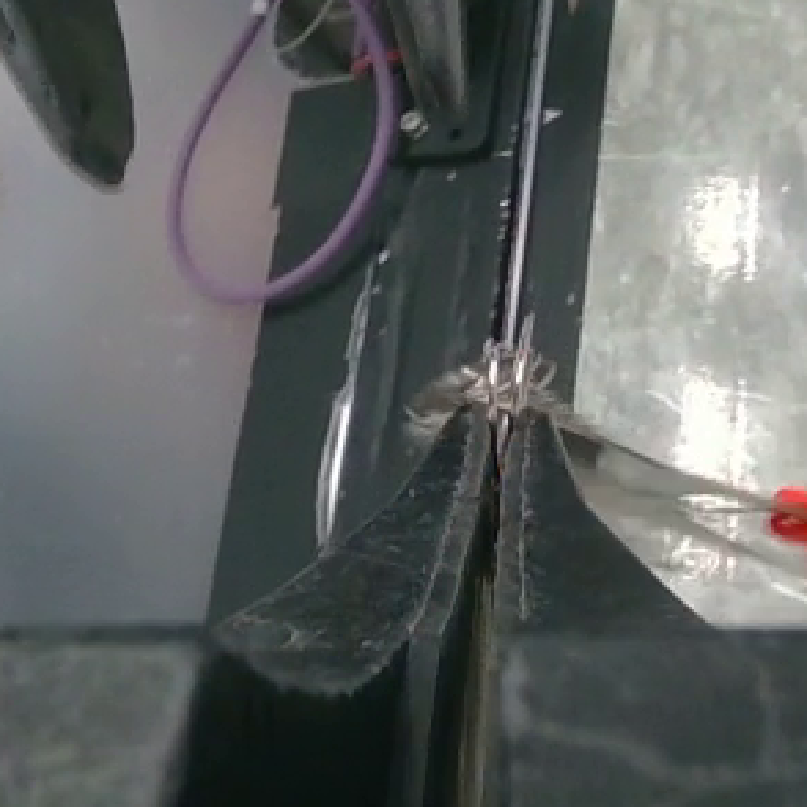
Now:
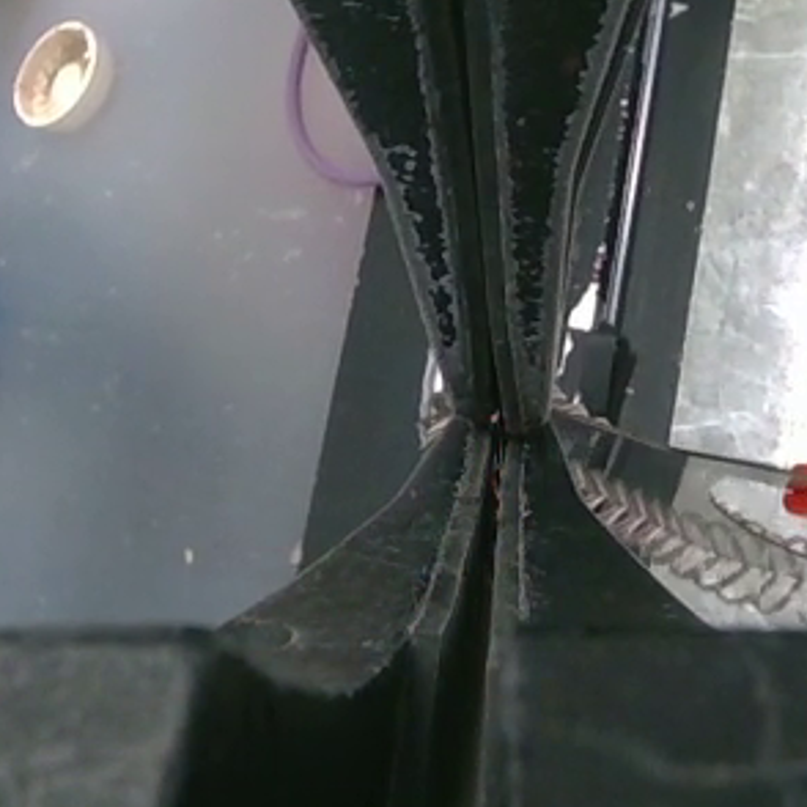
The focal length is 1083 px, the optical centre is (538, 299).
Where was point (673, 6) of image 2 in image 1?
[547, 113]
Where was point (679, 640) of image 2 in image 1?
on the gripper
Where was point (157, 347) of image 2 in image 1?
[43, 459]
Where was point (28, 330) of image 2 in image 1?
out of view
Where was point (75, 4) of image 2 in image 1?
out of view
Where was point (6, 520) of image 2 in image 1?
out of view
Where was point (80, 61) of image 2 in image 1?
out of view
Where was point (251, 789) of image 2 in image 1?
on the gripper
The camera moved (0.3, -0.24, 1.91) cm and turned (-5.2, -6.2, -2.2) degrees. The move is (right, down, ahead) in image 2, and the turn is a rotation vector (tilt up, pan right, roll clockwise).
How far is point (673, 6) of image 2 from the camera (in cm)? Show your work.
Match in image 1: (547, 113)
Lens distortion: small
Corrected for the turn = (547, 113) rotated by (5.2, 6.2, 2.2) degrees = (675, 11)
Parallax in y = 11 − 6 = 5 px, too small to triangulate
Estimated depth ≈ 46.4 cm
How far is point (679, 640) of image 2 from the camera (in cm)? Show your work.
Match in image 1: it moves with the camera, so can't triangulate
Estimated depth ≈ 3.4 cm
